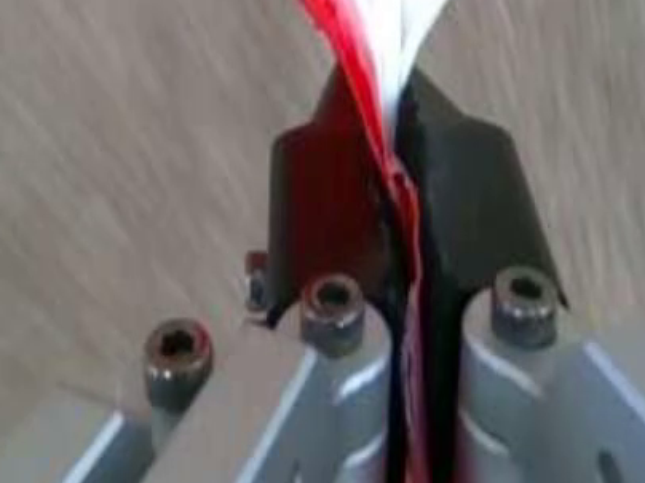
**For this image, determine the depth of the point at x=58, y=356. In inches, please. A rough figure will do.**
6

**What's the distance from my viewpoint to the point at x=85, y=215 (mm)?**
150

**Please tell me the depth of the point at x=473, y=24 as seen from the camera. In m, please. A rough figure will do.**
0.15

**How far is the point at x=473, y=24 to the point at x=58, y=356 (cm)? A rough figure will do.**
10

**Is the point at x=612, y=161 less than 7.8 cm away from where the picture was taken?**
No.

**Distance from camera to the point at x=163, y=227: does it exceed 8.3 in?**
No.

